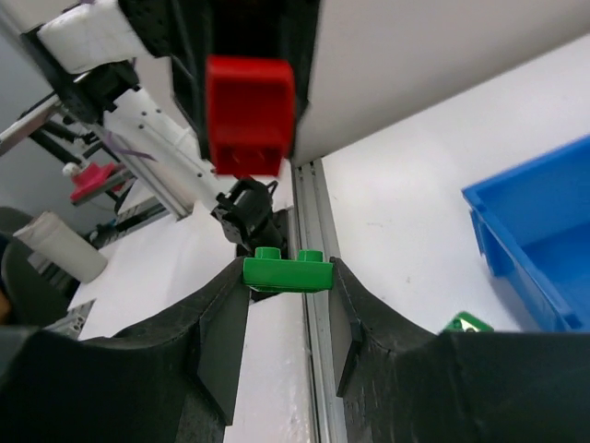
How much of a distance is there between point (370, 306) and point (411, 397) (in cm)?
4.8

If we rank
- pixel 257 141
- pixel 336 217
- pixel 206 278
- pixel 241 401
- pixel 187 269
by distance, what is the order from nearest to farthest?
1. pixel 257 141
2. pixel 241 401
3. pixel 336 217
4. pixel 206 278
5. pixel 187 269

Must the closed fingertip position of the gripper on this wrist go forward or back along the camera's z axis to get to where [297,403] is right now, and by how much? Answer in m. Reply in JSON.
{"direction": "forward", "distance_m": 0.265}

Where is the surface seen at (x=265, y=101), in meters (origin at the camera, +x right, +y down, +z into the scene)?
(-0.015, -0.046, 0.142)

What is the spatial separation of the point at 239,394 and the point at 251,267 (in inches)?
15.57

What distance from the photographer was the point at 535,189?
1.244 feet

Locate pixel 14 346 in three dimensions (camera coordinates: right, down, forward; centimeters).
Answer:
(-2.7, 1.2, 3.3)

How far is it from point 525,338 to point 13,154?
113.17 inches

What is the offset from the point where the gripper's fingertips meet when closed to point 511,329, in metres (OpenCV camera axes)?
(0.220, 0.094, 0.220)

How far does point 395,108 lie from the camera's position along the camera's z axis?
2.604ft

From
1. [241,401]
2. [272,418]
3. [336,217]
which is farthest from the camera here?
[336,217]

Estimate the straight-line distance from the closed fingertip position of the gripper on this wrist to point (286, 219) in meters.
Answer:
0.539

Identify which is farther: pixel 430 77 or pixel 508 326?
pixel 430 77

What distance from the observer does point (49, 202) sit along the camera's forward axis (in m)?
2.433

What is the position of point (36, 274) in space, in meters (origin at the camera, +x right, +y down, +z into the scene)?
(-1.104, 0.230, 1.480)

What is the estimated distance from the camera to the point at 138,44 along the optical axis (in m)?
0.341

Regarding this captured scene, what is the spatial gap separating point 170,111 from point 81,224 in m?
2.248

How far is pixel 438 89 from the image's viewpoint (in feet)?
2.542

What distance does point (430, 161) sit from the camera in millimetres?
616

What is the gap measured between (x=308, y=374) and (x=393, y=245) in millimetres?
212

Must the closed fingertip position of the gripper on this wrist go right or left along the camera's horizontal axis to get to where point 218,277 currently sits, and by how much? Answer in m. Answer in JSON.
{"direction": "left", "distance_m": 0.022}

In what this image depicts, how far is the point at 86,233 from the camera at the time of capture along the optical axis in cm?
262.0

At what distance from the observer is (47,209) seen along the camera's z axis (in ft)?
8.064

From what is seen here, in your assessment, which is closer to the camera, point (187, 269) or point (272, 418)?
point (272, 418)

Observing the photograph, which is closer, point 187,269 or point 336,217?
point 336,217

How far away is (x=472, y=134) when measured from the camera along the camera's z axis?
617 mm
